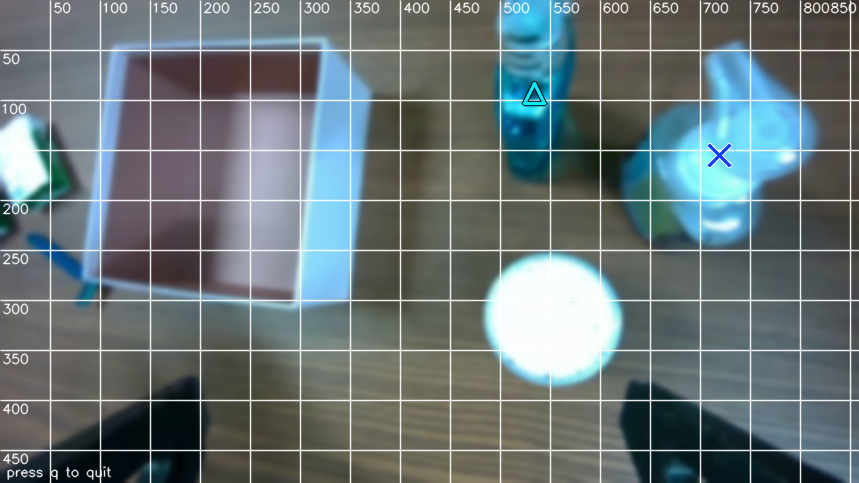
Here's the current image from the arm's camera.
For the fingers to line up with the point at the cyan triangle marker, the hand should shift 5.5 cm to the right.
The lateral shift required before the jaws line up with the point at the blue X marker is 12.8 cm to the right.
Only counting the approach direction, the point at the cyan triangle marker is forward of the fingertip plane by 16.1 cm.
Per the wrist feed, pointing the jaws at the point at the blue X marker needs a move up.
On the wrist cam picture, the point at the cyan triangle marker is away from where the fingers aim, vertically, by 4.7 cm up.
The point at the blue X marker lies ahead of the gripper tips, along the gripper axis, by 11.7 cm.
